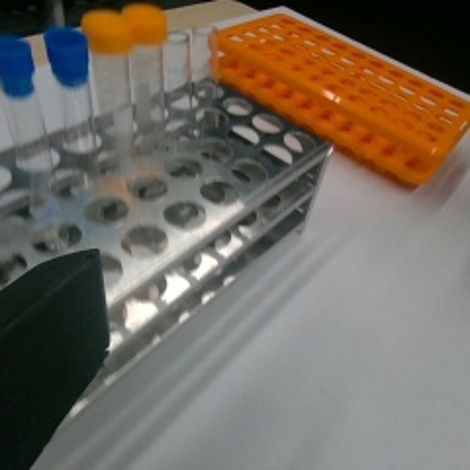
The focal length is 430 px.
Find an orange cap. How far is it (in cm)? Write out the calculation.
Position in the image: (143, 28)
Endpoints: (130, 23), (167, 23)
Apparent size = 167 - 130 = 37 px
Physical size ≈ 1.7 cm
Distance from the camera = focal length · physical size / apparent size = 430 · 1.7 / 37 = 19.8 cm
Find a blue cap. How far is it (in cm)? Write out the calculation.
Position in the image: (67, 51)
Endpoints: (65, 28), (65, 85)
Apparent size = 85 - 28 = 57 px
Physical size ≈ 2.2 cm
Distance from the camera = focal length · physical size / apparent size = 430 · 2.2 / 57 = 16.6 cm
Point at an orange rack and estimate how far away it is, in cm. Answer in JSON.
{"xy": [394, 122], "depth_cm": 35.7}
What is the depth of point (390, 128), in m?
0.344
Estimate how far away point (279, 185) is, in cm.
22.0
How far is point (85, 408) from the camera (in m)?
0.193
